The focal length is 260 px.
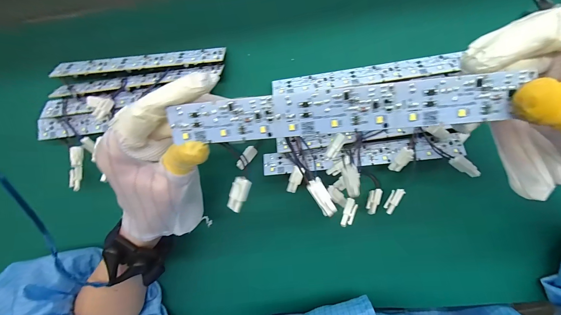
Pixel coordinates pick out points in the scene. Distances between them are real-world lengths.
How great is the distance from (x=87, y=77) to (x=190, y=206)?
0.20 metres

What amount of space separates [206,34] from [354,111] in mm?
404

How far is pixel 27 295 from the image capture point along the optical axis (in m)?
0.22

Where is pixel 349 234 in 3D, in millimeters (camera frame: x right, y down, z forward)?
(89, 99, 334)

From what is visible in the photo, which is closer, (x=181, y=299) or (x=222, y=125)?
(x=222, y=125)

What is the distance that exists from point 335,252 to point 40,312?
0.30 metres

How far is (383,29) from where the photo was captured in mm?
344

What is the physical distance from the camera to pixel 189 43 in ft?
1.42

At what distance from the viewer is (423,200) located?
32.1cm

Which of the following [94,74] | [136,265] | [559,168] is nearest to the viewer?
[559,168]

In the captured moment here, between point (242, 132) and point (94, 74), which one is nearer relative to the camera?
point (242, 132)

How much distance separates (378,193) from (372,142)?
5.2 centimetres

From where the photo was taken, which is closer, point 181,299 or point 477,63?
point 477,63

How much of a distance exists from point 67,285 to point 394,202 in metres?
0.33

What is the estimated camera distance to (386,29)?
0.34 meters

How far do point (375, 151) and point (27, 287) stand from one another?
33.9 centimetres

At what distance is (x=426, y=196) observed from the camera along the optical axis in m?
0.32

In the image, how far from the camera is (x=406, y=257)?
0.32 meters

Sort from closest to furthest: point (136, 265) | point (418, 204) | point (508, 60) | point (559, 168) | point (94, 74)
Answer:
1. point (508, 60)
2. point (559, 168)
3. point (136, 265)
4. point (94, 74)
5. point (418, 204)

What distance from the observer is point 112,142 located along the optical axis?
0.515ft

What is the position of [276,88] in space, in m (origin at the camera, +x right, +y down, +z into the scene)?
(-0.004, -0.071, 0.265)

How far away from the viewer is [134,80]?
27.4 cm

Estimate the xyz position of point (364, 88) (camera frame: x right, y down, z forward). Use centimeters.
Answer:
(4.4, -3.6, 13.6)
